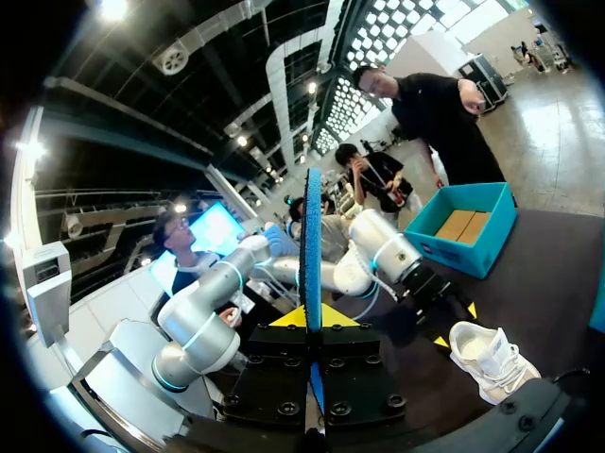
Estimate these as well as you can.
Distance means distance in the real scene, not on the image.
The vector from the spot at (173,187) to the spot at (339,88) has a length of 7.43 metres.
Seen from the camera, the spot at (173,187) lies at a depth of 5.75 metres.
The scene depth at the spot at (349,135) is 7.34 metres.
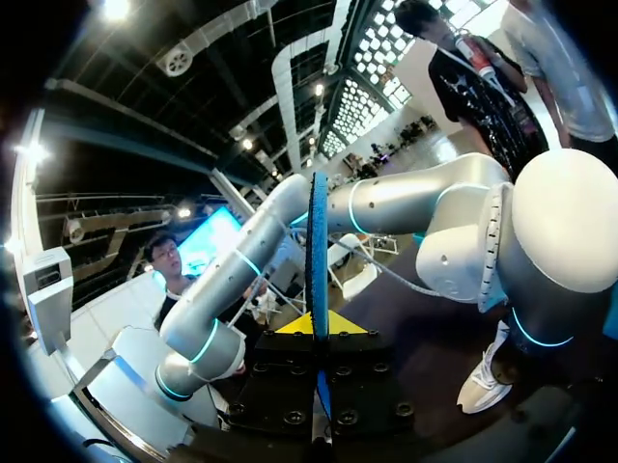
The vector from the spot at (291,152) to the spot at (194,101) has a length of 4.51 metres.
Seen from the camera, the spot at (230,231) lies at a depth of 1.80 metres.
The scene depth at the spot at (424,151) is 5.15 metres.
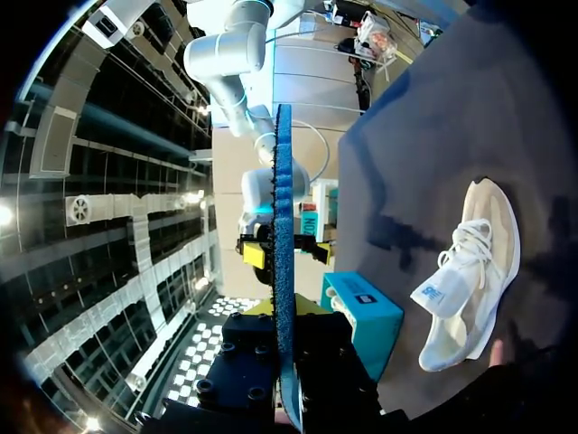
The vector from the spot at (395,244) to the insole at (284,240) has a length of 0.49 metres.
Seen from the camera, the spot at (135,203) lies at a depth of 4.04 metres.
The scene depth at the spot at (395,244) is 0.47 metres.
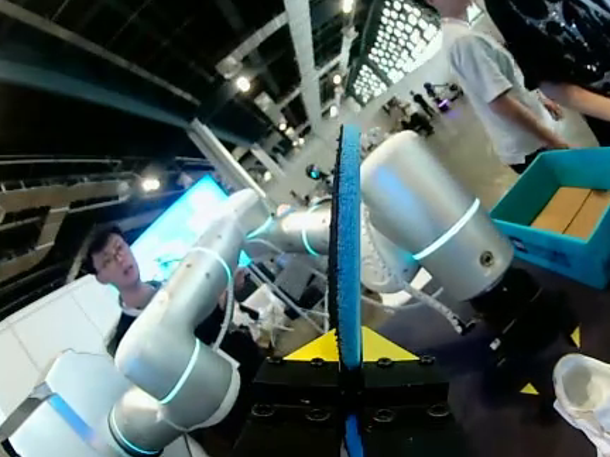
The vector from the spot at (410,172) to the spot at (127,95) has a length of 6.40 metres.
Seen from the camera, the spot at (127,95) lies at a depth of 4.78 metres.
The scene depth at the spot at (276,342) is 4.21 metres.
